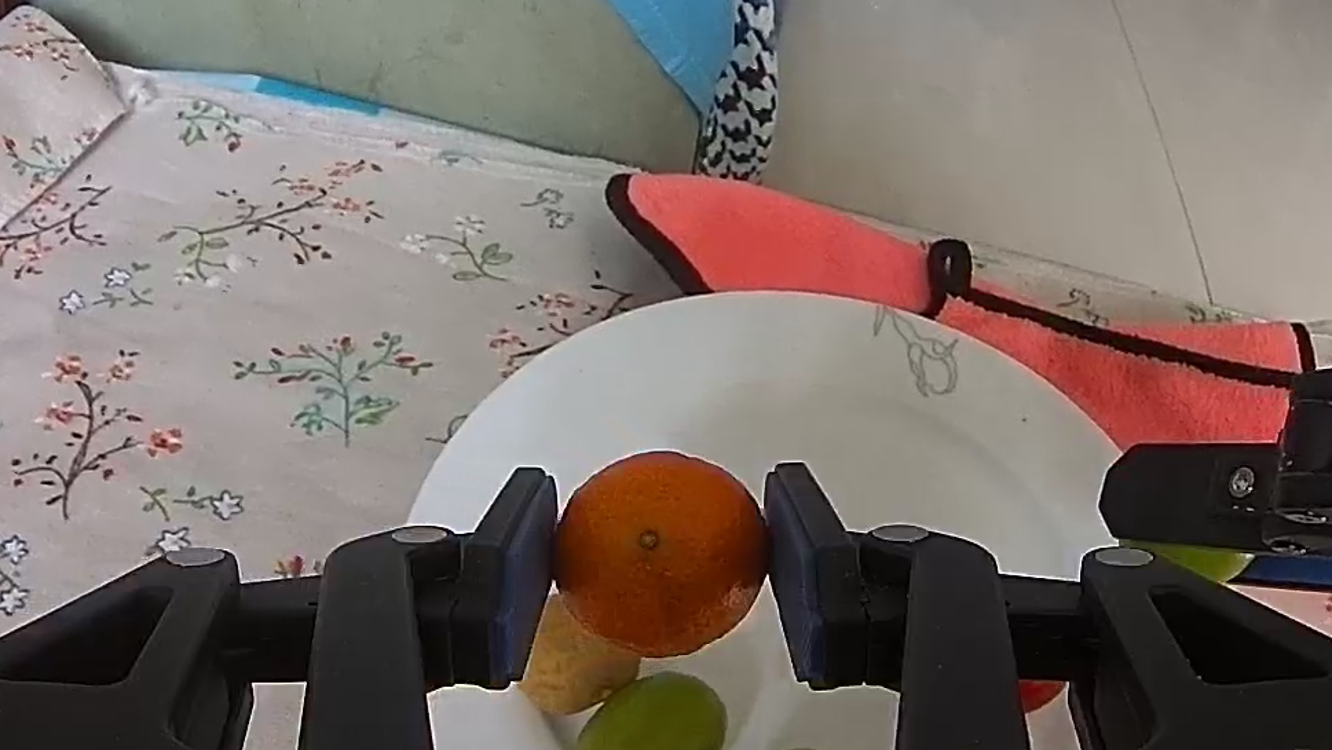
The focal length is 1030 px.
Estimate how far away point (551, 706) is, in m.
0.20
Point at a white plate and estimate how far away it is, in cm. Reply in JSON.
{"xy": [908, 420], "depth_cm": 28.8}
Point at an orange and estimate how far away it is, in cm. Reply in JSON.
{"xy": [663, 544], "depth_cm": 13.2}
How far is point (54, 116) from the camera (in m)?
0.35
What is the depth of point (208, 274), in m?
0.32
